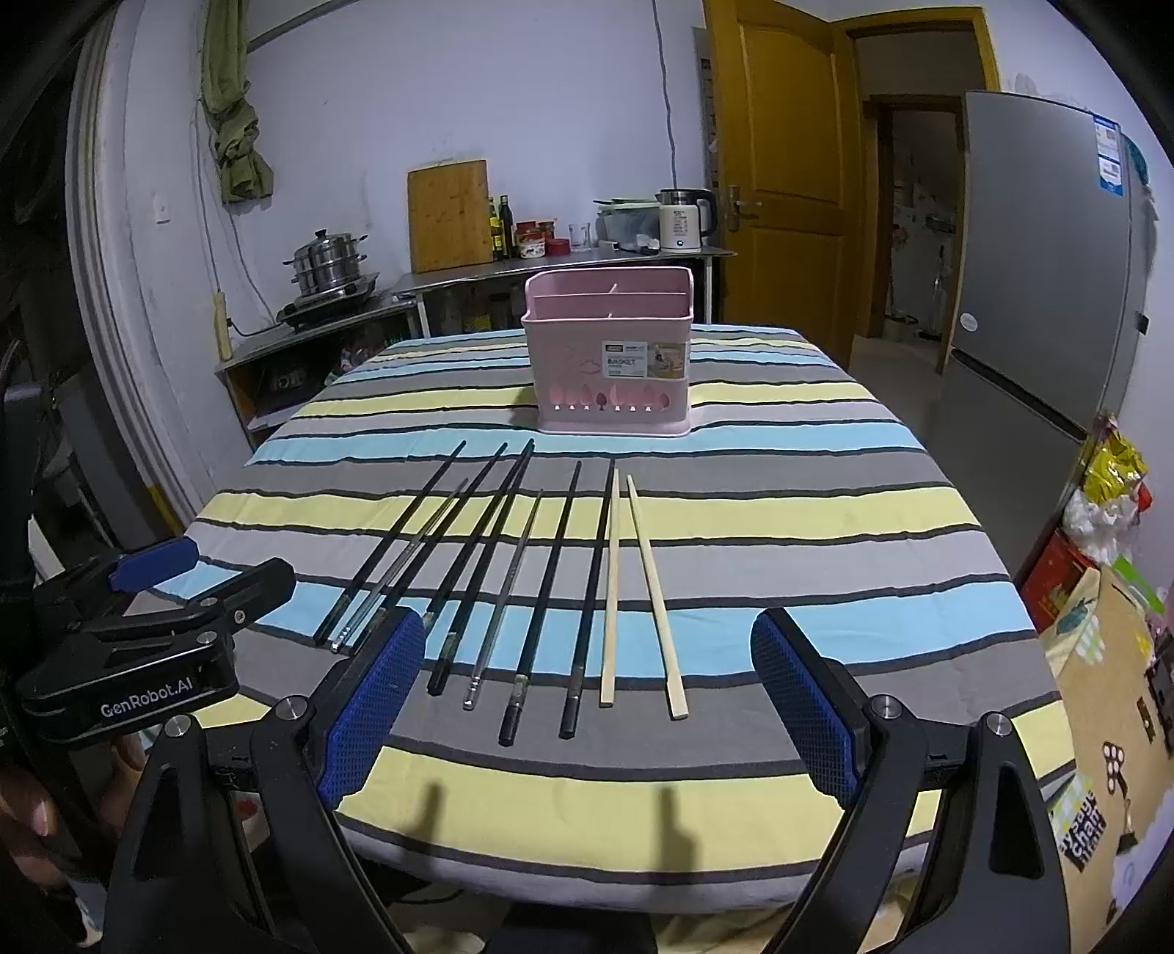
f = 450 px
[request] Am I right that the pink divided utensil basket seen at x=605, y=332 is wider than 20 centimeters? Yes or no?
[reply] no
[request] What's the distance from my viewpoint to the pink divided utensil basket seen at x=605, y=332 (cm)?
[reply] 35.8 centimeters.
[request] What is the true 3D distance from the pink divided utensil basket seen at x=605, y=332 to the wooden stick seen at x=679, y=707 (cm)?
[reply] The distance is about 28.7 centimeters.
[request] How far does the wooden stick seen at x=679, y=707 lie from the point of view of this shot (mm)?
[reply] Roughly 198 millimeters.
